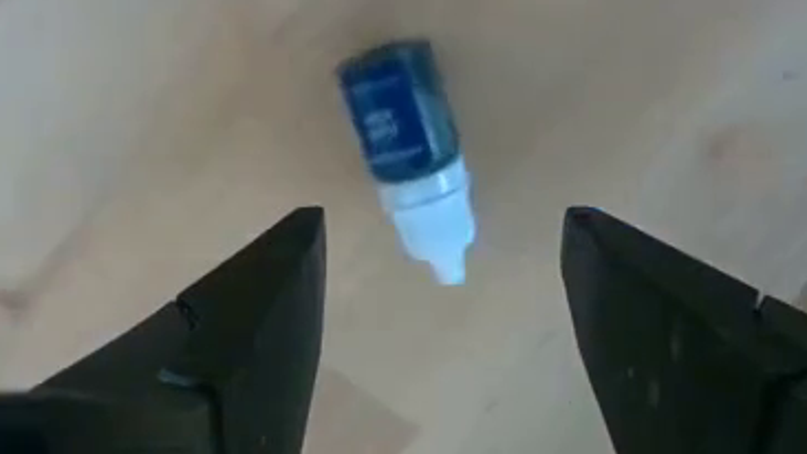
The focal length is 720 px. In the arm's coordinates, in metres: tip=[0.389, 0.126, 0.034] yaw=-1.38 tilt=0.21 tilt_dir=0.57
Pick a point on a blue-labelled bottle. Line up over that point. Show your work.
Blue-labelled bottle: at (406, 150)
Spot straight below the gripper: (459, 200)
Gap right in the image ≈ -0.009 m
Gap up in the image ≈ 0.010 m
Image right, in the arm's axes = (cos(yaw), sin(yaw)) = (cos(-1.38), sin(-1.38)) = (0.190, -0.982)
Image up, in the arm's axes = (-sin(yaw), cos(yaw)) = (0.982, 0.190)
Move = gap right × image right + gap up × image up = -0.009 × (0.190, -0.982) + 0.010 × (0.982, 0.190) = (0.008, 0.011) m
Goal = tip + move = (0.389, 0.126) + (0.008, 0.011) = (0.397, 0.137) m
Length of the move = √(0.008² + 0.011²) = 0.014 m
Lined up already (within 0.02 m)? 0.014 < 0.02, so yes
